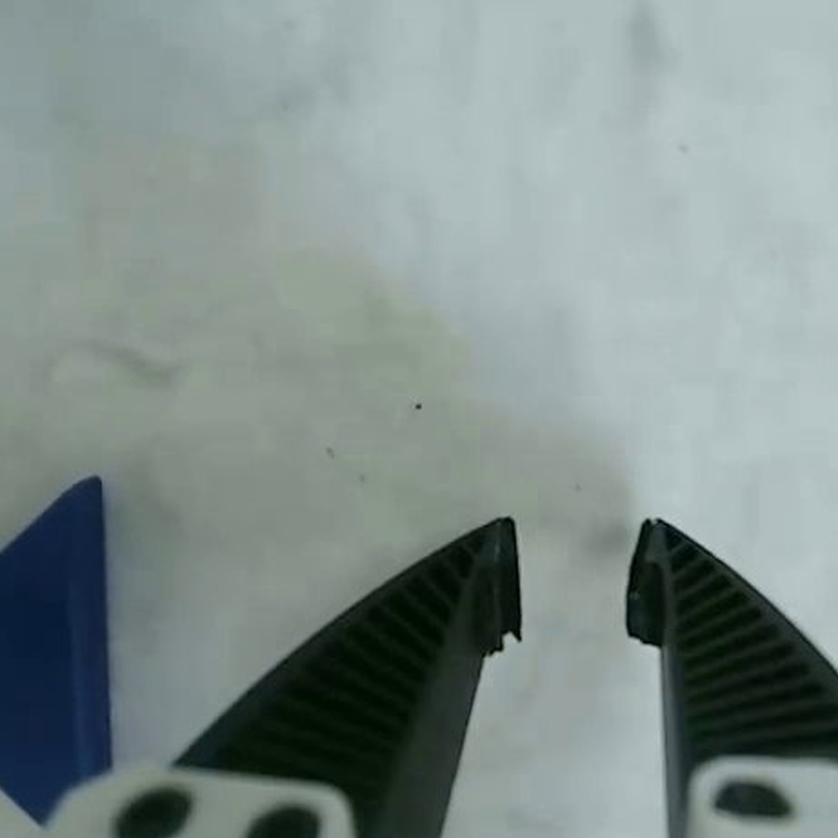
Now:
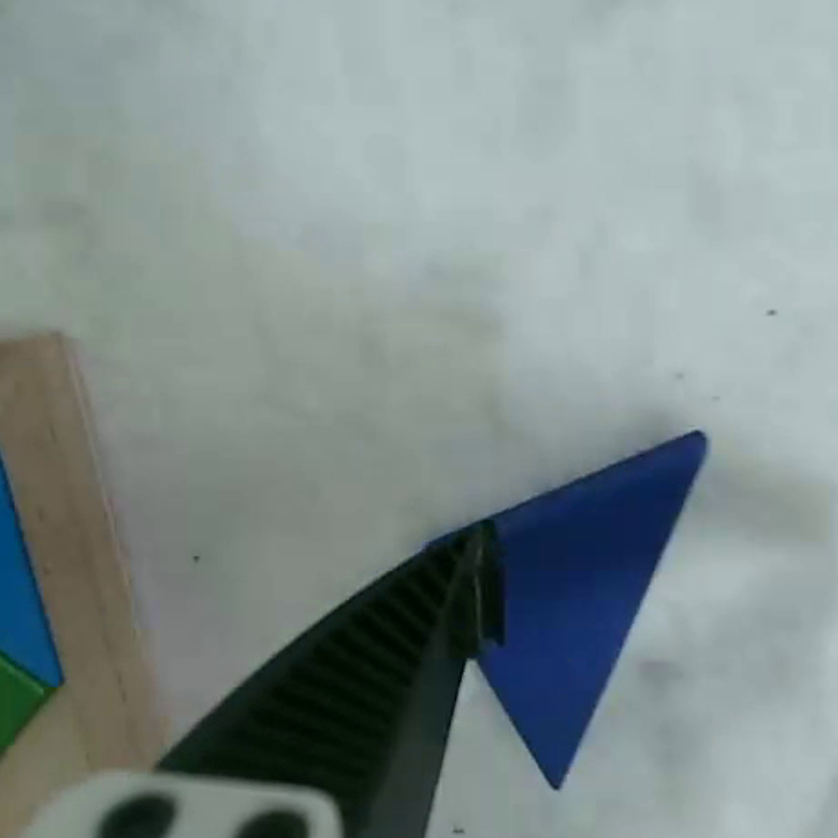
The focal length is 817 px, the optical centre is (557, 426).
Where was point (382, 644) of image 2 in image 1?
on the gripper
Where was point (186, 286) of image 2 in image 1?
out of view
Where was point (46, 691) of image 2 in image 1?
out of view
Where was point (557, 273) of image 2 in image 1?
[220, 346]
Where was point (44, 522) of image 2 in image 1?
out of view
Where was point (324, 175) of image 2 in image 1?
[13, 214]
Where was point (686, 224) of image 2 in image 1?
[344, 326]
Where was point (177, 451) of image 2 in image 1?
out of view
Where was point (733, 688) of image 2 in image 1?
hidden
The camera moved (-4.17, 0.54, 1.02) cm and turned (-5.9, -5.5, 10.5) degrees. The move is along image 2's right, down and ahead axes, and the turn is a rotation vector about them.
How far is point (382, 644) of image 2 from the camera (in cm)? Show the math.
Match in image 1: it moves with the camera, so can't triangulate
Depth: about 9.8 cm
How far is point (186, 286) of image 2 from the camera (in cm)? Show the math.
Match in image 1: out of view, so can't triangulate
Depth: about 12.3 cm
